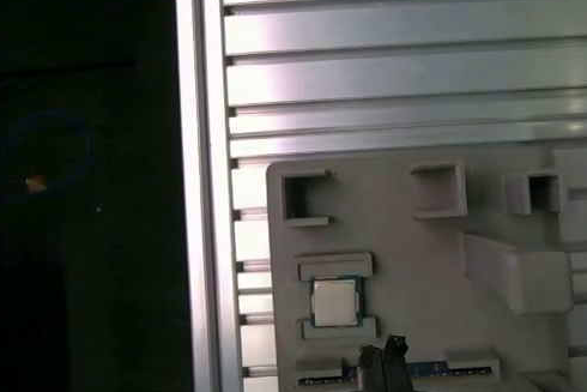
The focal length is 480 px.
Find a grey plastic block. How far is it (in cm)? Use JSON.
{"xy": [530, 279], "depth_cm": 21.8}
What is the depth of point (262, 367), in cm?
36.4
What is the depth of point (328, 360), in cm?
35.1
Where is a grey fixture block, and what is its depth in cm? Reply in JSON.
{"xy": [527, 192], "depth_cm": 31.8}
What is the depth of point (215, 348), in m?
0.37
